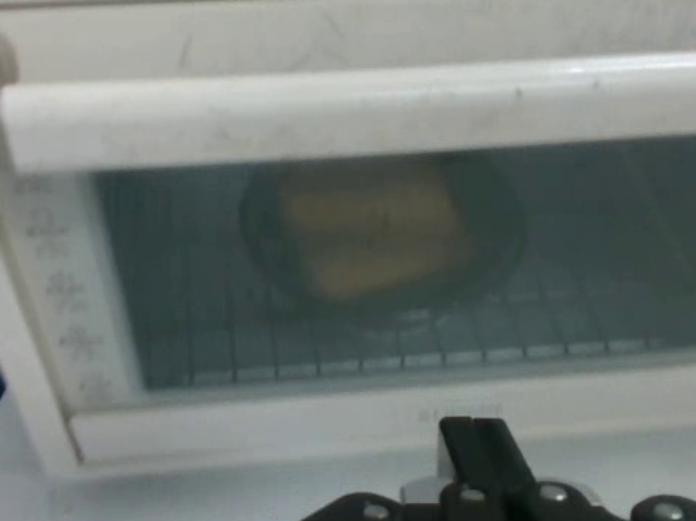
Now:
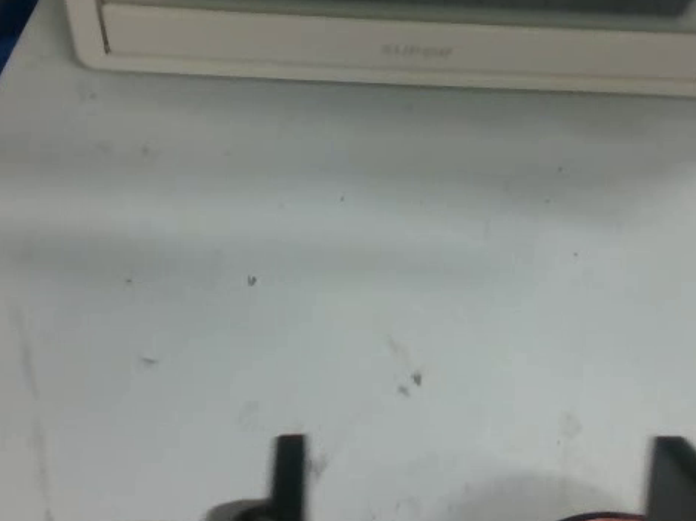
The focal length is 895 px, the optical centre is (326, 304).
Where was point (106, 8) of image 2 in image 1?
[74, 420]
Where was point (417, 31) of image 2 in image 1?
[458, 394]
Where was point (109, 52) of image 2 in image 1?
[83, 462]
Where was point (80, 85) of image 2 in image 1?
[53, 495]
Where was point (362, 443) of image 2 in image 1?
out of view
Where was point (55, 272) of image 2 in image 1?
out of view
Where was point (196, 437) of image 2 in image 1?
out of view
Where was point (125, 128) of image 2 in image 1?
out of view
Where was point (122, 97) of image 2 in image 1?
[104, 503]
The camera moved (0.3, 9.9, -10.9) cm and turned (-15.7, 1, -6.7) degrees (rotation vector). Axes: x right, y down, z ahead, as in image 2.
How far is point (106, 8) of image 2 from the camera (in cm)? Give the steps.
Same point in image 1: (74, 420)
Lens distortion: small
Without the rotation = (74, 420) rotated by (15.7, -1, 6.7) degrees = (58, 142)
Parallax in y = 142 − 8 = 134 px
Pixels from centre = 142 − 304 = -162 px
Depth = (focal length × move down − pixels from centre × move ahead) / parallax = (895 × 9.9 − (-162) × (-10.9)) / 134 = (8860.5 − 1765.8) / 134 = 7094.7 / 134 = 52.9 cm
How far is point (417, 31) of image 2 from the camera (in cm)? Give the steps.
Same point in image 1: (458, 394)
Lens distortion: small
Without the rotation = (458, 394) rotated by (15.7, -1, 6.7) degrees = (446, 162)
Parallax in y = 162 − 31 = 131 px
Pixels from centre = 162 − 304 = -142 px
Depth = (focal length × move down − pixels from centre × move ahead) / parallax = (895 × 9.9 − (-142) × (-10.9)) / 131 = (8860.5 − 1547.8) / 131 = 7312.7 / 131 = 55.8 cm
